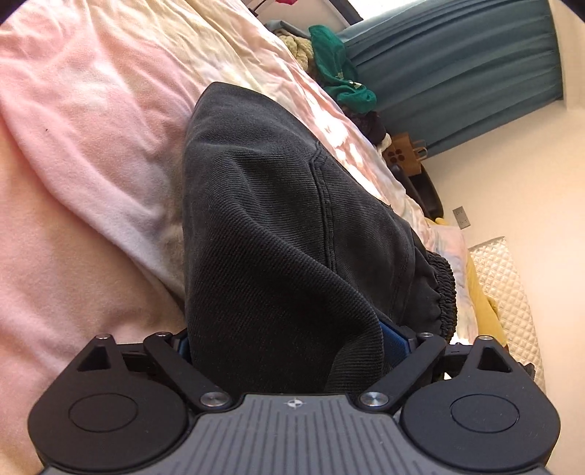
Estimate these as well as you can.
Please report the distance between the lens and the pink bedspread at 73,154. Use a full sentence. -> Measured from the camera, the pink bedspread at 73,154 is 100 millimeters away.
Please report the distance between the lens and point 105,69. Use a full sentence. -> Measured from the camera, point 105,69 is 129 millimeters away.
Please report the distance between the lens and point 148,362. Use a full sentence. -> Measured from the camera, point 148,362 is 82 millimeters away.
Please report the distance between the lens and point 501,277. Use a full sentence. -> Measured from the camera, point 501,277 is 1307 millimeters away.
Please report the distance between the lens and point 464,167. Use a full sentence. -> Measured from the camera, point 464,167 is 1826 millimeters away.
